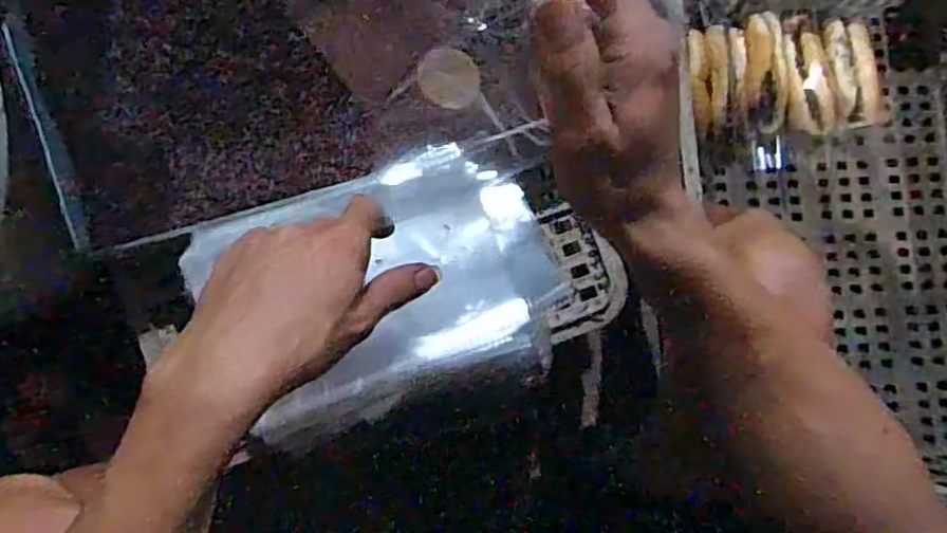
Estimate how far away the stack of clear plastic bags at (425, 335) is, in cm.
49.4
